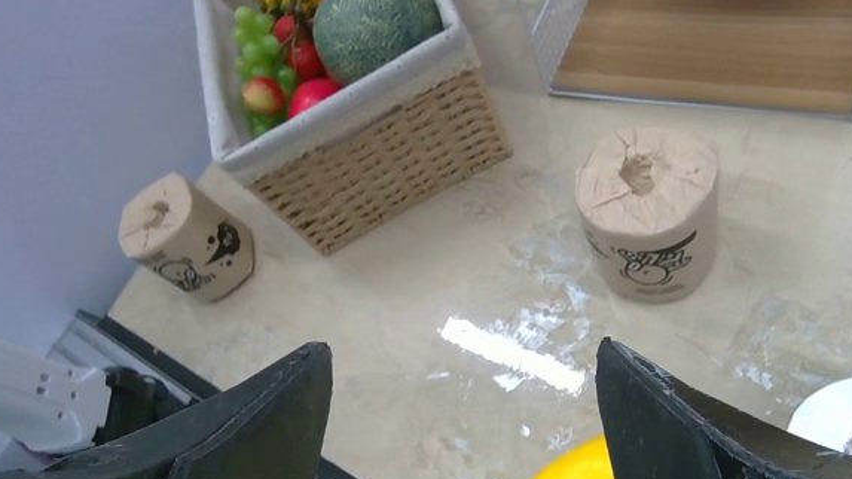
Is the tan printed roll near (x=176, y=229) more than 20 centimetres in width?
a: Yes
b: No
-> b
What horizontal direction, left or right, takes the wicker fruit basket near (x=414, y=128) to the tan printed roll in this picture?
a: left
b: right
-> a
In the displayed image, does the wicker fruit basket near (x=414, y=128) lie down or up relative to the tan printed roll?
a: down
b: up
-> b
